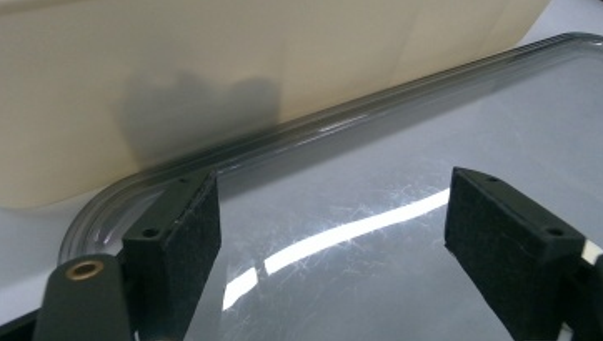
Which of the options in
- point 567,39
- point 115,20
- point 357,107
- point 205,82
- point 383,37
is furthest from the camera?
point 567,39

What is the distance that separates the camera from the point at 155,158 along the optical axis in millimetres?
131

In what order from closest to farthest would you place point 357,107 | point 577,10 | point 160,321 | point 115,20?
point 160,321, point 115,20, point 357,107, point 577,10

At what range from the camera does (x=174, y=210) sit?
0.074 metres

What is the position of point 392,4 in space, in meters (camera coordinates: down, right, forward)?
(-0.059, 0.032, 0.128)

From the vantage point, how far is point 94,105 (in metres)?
0.101

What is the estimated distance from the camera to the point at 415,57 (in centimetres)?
16.3

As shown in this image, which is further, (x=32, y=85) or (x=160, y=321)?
(x=32, y=85)

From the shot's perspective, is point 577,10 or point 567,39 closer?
point 567,39

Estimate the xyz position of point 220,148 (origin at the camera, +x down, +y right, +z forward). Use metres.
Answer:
(-0.009, -0.032, 0.144)

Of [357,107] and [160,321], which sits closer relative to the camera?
[160,321]

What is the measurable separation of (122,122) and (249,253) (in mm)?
59

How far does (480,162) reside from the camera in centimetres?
15.6

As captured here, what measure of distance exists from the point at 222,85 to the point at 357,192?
0.064m

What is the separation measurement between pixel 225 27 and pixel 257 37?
1.2 centimetres

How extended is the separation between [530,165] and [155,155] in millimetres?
155

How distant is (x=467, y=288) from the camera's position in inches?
4.83

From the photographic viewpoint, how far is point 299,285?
119 mm

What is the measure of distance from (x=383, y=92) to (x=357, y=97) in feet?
0.048

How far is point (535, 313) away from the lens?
0.214 ft

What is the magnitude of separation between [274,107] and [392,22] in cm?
5.5

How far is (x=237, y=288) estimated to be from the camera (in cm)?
11.7

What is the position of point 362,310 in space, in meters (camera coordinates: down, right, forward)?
(0.045, 0.019, 0.116)
